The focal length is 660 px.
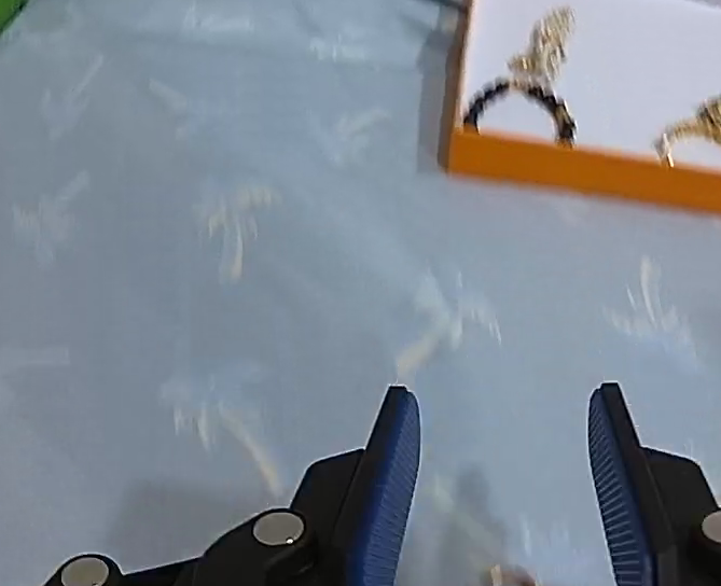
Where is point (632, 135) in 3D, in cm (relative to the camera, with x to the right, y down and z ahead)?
(14.2, -8.3, 32.1)

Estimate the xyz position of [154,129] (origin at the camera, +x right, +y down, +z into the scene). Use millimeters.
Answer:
(-104, -77, 311)

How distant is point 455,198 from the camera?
293 millimetres

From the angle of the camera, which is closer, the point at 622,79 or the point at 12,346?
the point at 12,346

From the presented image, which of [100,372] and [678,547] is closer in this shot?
[678,547]

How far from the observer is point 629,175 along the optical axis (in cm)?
28.1

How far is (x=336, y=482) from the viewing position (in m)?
0.096

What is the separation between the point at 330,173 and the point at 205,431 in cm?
13.9

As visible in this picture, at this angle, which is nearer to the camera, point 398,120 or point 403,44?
point 398,120

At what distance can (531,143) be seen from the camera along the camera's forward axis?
279 millimetres

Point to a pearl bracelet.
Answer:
(551,38)

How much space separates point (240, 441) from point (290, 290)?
6.7 cm

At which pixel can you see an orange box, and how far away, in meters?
[642,176], 0.280 meters

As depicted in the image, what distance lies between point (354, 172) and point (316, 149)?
25 millimetres

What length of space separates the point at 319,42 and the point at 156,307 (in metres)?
0.213

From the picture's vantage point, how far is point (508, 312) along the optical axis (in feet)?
0.817

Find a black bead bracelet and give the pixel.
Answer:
(516, 100)

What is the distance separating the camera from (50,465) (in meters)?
0.198

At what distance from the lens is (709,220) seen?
11.33 inches

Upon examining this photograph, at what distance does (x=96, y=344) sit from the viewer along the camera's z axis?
9.12 inches

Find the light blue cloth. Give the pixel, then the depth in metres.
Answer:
[70, 232], 0.268 metres
